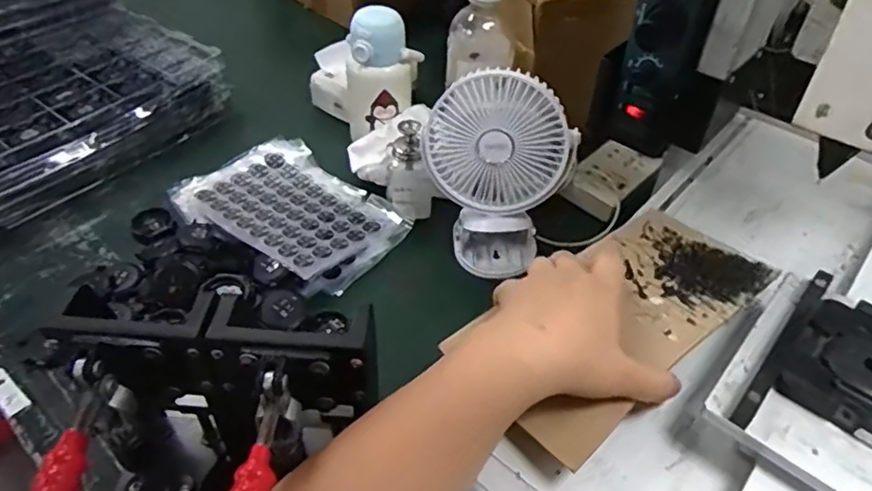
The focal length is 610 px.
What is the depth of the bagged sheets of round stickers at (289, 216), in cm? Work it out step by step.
Opposite edges: (182, 180), (342, 294)
True size ≈ 23.5 cm
Size in pixels = √((342 - 182)² + (294 - 180)²) = 196 px
Distance = focal length × true size / size in pixels = 610 × 23.5 / 196 = 73.1 cm
